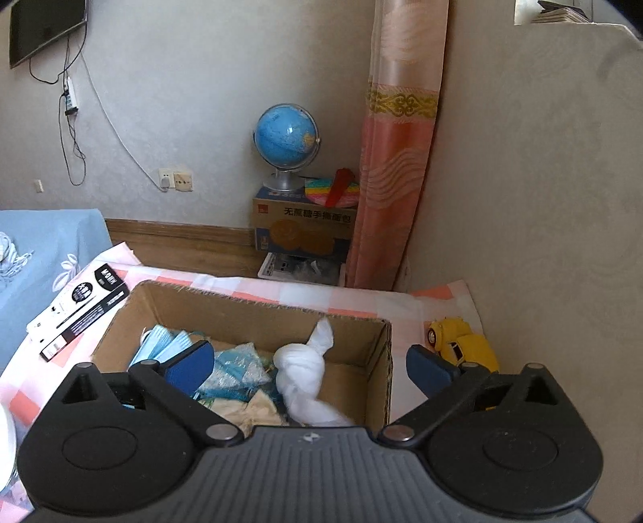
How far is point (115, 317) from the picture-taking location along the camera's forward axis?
215 millimetres

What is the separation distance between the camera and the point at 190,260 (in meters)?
1.251

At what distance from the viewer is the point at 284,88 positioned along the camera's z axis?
887 millimetres

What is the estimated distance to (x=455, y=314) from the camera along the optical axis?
1.127ft

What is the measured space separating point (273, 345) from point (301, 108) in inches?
31.46

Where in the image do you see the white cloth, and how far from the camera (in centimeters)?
(304, 376), 22.2 centimeters

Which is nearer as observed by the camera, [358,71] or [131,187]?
[358,71]

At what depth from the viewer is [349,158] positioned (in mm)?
1031

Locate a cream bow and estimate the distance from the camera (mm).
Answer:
[257, 408], 202 mm

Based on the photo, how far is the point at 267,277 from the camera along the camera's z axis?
101.1 centimetres

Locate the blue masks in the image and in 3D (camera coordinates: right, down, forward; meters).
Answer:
(165,346), at (-0.122, 0.059, 0.225)

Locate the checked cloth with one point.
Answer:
(342,296)

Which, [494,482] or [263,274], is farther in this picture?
[263,274]

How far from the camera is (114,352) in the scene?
0.209m

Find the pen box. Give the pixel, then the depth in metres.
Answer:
[80,318], 0.278 metres

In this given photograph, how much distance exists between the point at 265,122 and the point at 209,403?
0.828 m

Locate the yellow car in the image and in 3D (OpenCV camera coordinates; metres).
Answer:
[466, 342], at (0.150, 0.065, 0.258)

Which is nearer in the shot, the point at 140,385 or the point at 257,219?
the point at 140,385

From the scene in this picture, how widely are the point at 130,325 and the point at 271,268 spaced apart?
81.9cm

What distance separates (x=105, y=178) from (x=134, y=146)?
28.3 centimetres

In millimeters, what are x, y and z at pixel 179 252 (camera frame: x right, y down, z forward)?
(-606, -107, 1285)

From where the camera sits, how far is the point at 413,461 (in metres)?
0.048

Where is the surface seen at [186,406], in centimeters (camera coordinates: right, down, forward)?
(-2.9, 3.1, 6.1)
